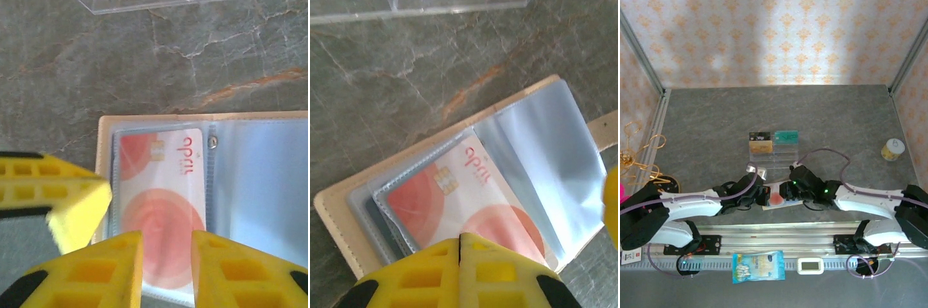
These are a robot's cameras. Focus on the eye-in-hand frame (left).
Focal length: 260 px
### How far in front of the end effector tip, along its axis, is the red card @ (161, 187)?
Roughly 5.3 cm.

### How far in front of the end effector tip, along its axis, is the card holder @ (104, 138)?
Roughly 9.4 cm.

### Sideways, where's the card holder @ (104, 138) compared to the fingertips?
4.3 cm left.

